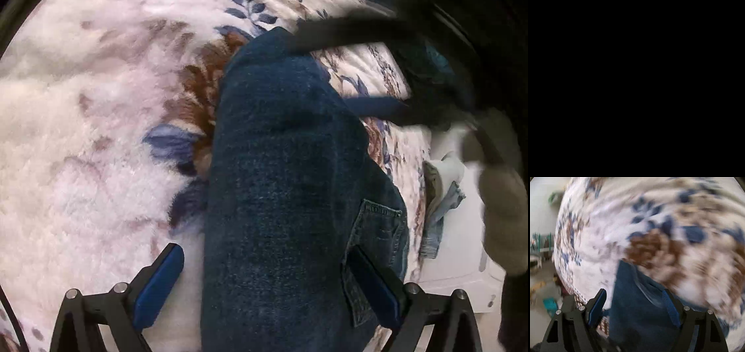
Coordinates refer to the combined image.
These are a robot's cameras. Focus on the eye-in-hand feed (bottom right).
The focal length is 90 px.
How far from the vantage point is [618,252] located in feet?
0.681

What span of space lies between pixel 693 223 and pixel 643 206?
0.357 ft

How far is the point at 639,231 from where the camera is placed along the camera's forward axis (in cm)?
17.7

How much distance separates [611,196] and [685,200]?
0.185 meters

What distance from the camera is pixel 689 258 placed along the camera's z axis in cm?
14.2

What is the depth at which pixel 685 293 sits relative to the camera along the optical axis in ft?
0.503

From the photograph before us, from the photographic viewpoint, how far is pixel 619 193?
17.2 centimetres

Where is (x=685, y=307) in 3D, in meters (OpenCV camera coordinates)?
(0.046, 0.042, 0.070)

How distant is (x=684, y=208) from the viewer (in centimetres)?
12.8

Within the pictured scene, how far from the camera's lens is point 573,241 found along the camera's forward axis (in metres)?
0.293

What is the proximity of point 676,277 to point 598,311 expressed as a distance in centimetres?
14.5

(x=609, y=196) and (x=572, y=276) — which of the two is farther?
(x=572, y=276)

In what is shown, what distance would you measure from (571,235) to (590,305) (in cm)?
37.6

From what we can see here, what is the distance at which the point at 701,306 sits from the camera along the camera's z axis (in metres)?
0.139

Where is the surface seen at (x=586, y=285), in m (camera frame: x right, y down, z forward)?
(-0.202, 0.082, 0.301)

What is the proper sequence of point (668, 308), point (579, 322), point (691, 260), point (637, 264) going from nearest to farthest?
point (579, 322) < point (668, 308) < point (691, 260) < point (637, 264)

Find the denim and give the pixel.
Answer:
(634, 298)

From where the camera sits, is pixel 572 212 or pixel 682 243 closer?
pixel 682 243
